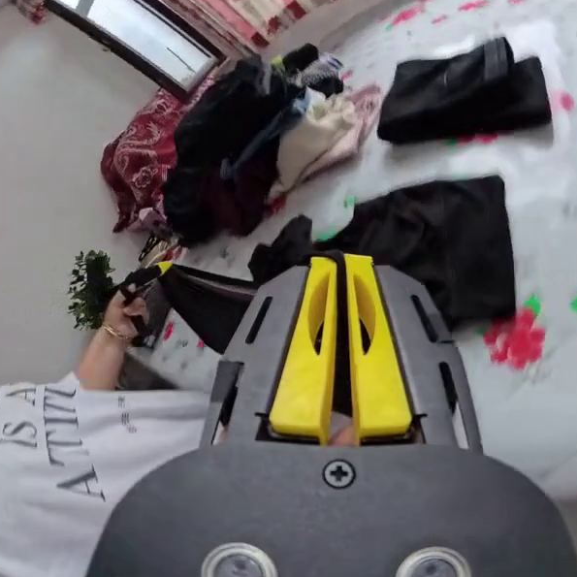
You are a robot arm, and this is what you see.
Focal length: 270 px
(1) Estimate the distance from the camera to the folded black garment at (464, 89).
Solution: 16.2 inches
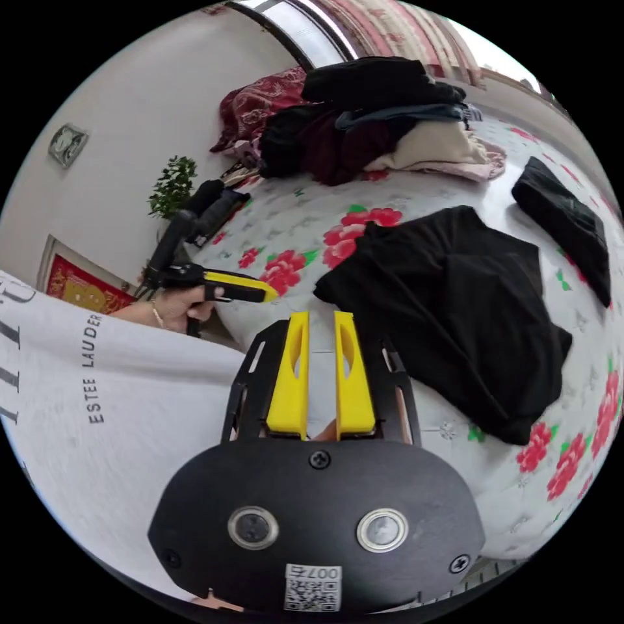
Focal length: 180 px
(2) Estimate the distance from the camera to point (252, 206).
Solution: 29.2 inches
